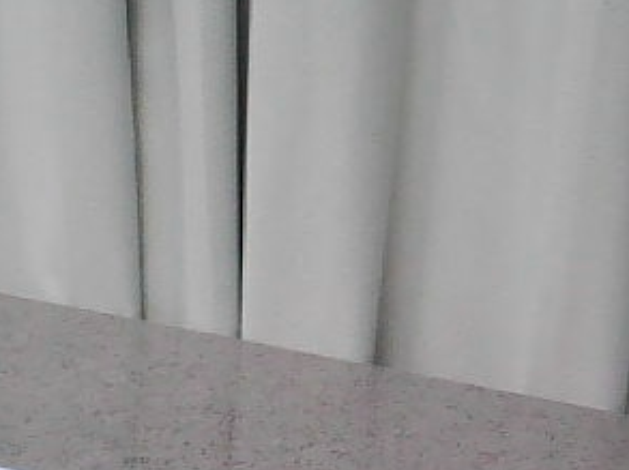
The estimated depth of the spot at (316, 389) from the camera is 0.65 m.
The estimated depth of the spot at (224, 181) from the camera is 0.70 m.
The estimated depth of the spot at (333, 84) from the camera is 0.66 m.
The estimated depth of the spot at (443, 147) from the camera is 0.67 m.
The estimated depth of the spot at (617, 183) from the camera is 0.62 m.
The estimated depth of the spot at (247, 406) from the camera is 0.62 m.
